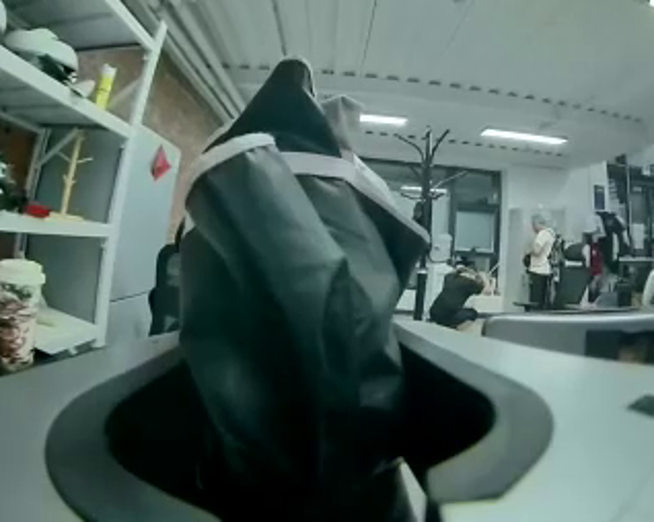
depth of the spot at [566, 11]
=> 1.53 m
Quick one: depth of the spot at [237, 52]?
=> 2.53 m
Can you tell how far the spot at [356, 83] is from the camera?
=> 2.88 m
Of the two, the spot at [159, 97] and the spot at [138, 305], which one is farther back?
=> the spot at [159, 97]
